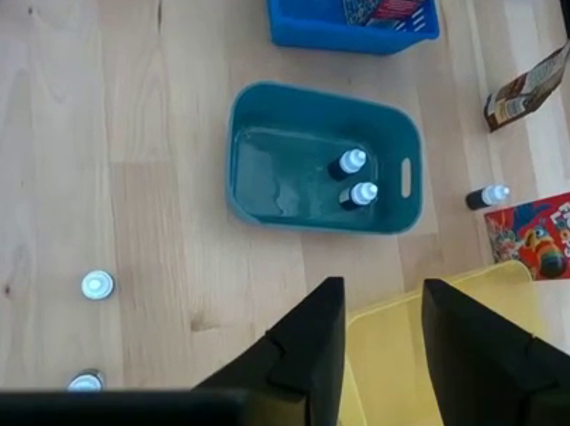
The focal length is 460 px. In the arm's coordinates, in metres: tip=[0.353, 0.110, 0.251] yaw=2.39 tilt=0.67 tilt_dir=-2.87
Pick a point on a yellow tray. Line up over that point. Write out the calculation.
Yellow tray: at (397, 378)
Spot straight below the gripper: (227, 308)
Offset right in the picture ≈ 0.152 m
Offset up in the picture ≈ -0.060 m
Picture right, in the arm's axes = (cos(yaw), sin(yaw)) = (cos(2.39), sin(2.39)) = (-0.731, 0.683)
Picture up, in the arm's axes = (-sin(yaw), cos(yaw)) = (-0.683, -0.731)
Move = offset right × picture right + offset up × picture up = 0.152 × (-0.731, 0.683) + (-0.060) × (-0.683, -0.731) = (-0.070, 0.148) m
New position = tip + move = (0.353, 0.110) + (-0.070, 0.148) = (0.283, 0.258) m
Distance to move = √((-0.070)² + 0.148²) = 0.164 m
Lined up before moving (within 0.02 m)? 0.164 ≥ 0.02, so no
